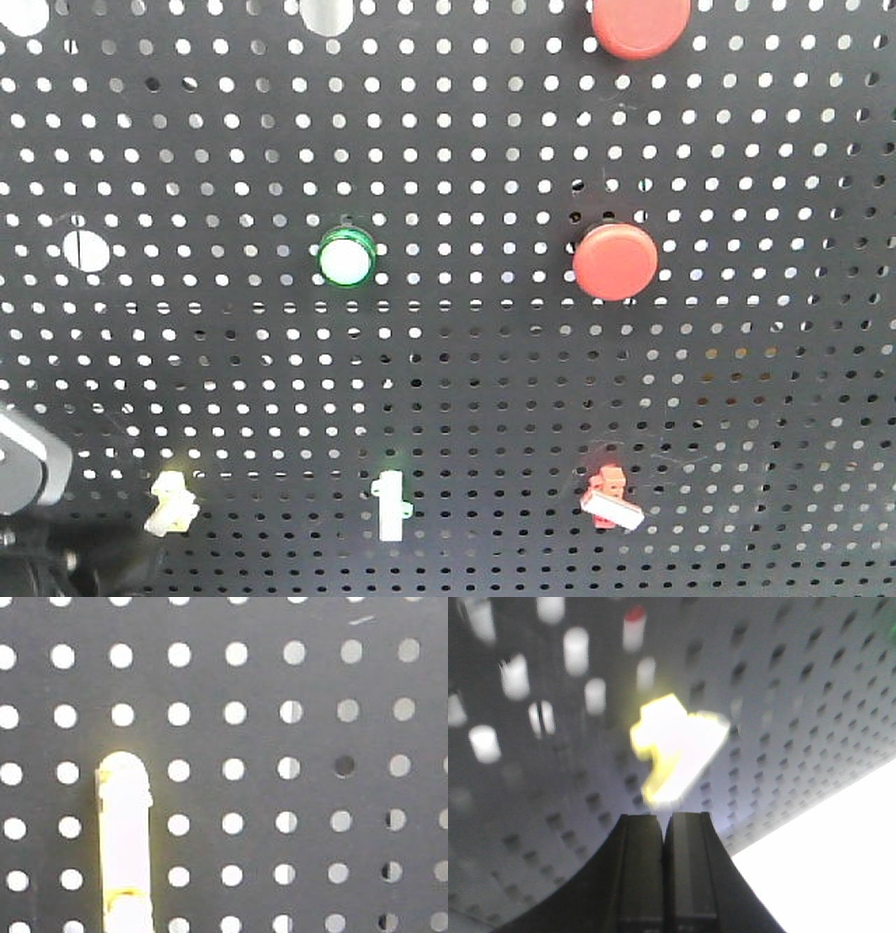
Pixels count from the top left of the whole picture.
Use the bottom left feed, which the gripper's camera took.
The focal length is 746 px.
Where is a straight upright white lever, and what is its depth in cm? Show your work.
Pixel: (128, 852)
Opposite edges: (100, 854), (148, 852)
Span in the image = √((148 − 100)² + (854 − 852)²) = 48 px
True span ≈ 1.3 cm
Distance from the camera = focal length × true span ÷ span in the image = 746 × 1.3 ÷ 48 = 20.2 cm
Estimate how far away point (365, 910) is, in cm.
22.5
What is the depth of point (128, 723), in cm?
21.0
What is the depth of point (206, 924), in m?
0.22
